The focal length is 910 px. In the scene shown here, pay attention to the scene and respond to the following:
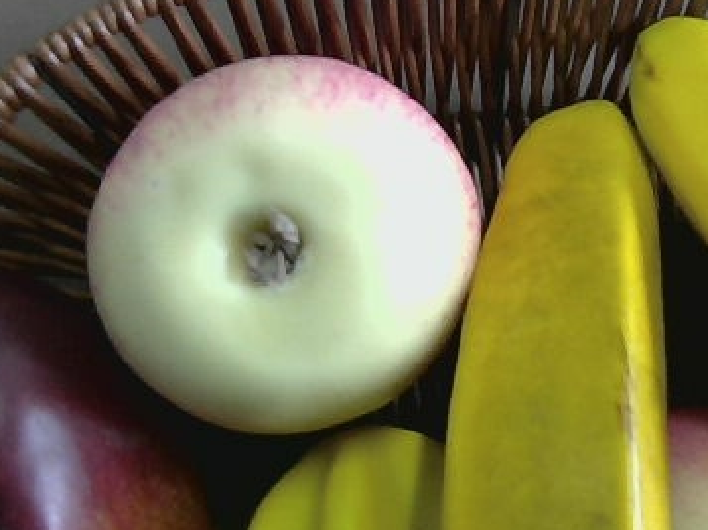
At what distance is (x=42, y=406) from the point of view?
0.178m

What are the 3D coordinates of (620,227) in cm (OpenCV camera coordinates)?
(5.1, -0.7, 17.0)

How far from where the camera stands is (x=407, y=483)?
174 millimetres

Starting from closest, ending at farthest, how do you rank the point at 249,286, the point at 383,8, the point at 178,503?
the point at 249,286, the point at 178,503, the point at 383,8

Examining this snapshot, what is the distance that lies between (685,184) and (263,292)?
89mm

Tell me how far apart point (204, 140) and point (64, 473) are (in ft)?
0.220

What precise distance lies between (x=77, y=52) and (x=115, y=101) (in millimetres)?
16

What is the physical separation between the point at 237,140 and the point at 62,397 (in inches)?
2.33

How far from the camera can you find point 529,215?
181mm

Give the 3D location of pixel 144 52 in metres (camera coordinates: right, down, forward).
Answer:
(-0.045, -0.047, 0.208)

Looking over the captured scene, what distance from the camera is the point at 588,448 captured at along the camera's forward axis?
15.2 centimetres

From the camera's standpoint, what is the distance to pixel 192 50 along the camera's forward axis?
0.691 feet

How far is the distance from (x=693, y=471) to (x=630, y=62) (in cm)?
9.4

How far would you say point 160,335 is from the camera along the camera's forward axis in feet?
0.568

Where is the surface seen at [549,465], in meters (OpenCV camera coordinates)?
(0.033, 0.035, 0.153)

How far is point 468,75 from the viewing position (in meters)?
0.223

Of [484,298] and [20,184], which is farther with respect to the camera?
[20,184]

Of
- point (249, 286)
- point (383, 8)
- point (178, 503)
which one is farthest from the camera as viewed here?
point (383, 8)

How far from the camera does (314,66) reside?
0.599 feet

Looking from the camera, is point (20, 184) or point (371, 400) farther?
point (20, 184)

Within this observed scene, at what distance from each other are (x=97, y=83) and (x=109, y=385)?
0.069 m

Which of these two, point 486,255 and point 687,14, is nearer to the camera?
point 486,255

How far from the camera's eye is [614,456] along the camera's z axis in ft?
0.492
